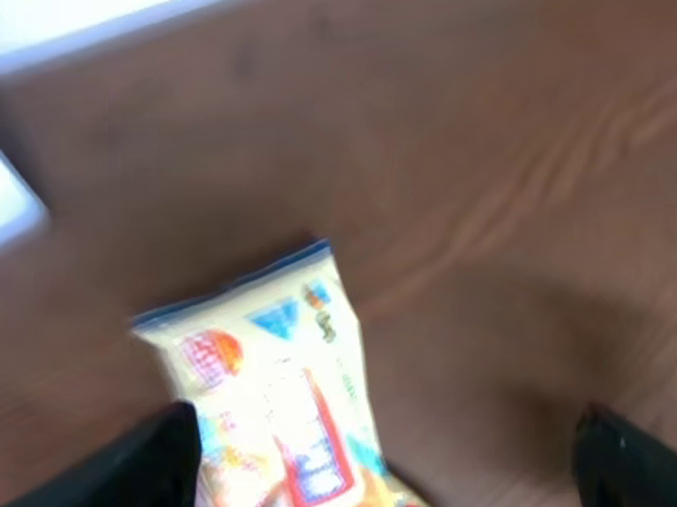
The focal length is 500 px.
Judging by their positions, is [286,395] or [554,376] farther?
[554,376]

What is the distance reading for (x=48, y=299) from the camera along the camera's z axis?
1.157ft

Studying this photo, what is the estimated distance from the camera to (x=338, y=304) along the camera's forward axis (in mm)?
330

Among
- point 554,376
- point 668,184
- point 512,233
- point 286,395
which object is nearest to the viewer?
point 286,395

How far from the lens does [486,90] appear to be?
46.2 centimetres

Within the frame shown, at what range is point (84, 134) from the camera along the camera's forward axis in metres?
0.406

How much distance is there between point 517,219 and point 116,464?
15.11 inches

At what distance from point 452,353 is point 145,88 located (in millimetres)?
327

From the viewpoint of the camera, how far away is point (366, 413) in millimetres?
302

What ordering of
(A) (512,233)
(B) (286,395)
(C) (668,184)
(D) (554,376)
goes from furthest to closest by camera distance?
(C) (668,184) → (A) (512,233) → (D) (554,376) → (B) (286,395)

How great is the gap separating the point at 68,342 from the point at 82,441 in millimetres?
64

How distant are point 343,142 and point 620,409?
11.86 inches

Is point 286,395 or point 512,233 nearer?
point 286,395

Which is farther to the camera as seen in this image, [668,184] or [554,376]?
[668,184]

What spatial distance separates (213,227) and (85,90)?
163 millimetres

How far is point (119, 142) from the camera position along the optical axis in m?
0.405

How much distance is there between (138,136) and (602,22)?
0.484 meters

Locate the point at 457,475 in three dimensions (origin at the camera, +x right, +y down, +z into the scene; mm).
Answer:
(79, 148, 328)

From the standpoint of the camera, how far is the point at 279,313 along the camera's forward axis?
320 mm

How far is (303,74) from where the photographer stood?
449 mm

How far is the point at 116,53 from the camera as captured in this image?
0.439m

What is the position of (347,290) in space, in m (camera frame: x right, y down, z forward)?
(0.008, 0.027, 0.372)

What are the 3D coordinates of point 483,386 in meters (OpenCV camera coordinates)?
(0.104, 0.095, 0.351)
